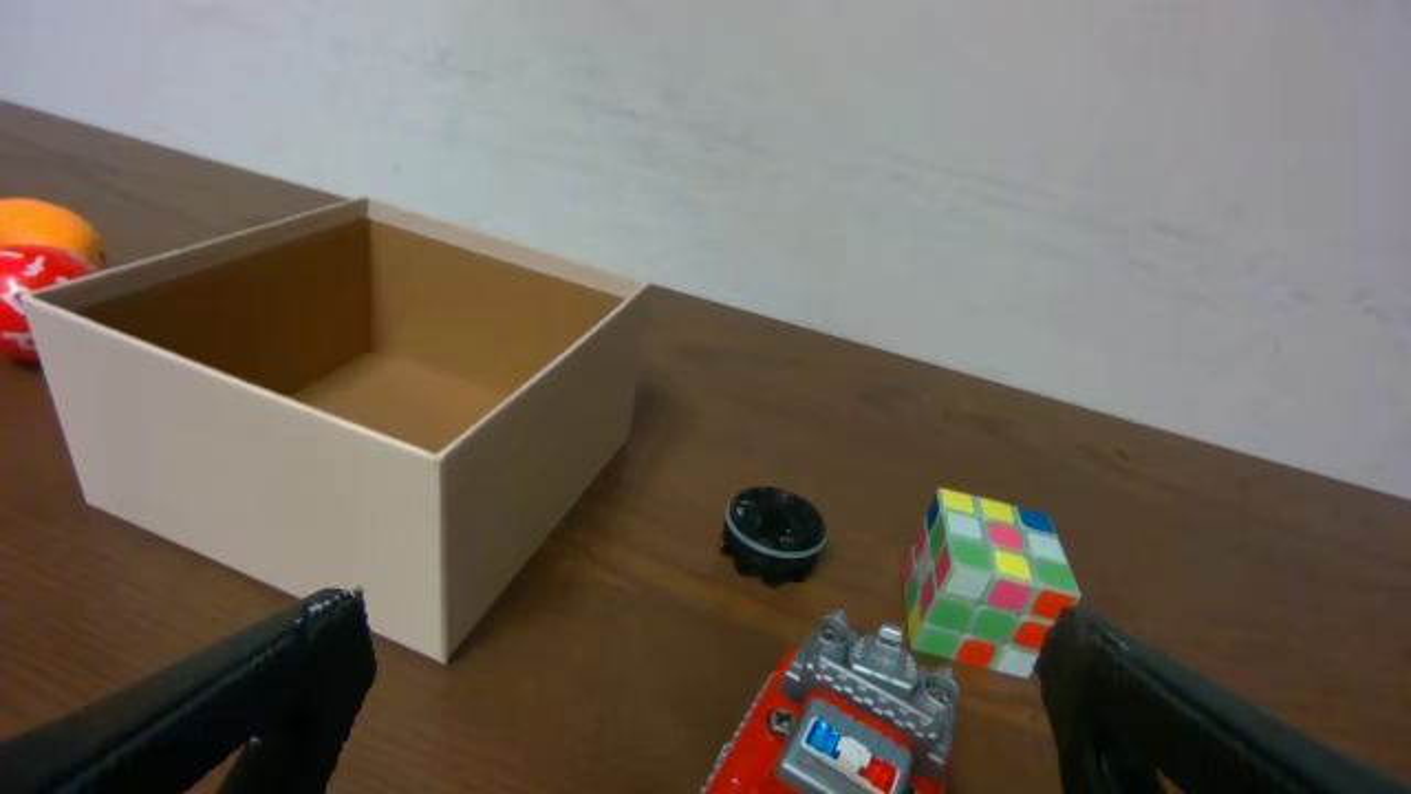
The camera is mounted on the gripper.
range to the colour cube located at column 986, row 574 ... 30.0 cm
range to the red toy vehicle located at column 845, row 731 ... 21.0 cm
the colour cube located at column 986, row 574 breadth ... 7.4 cm
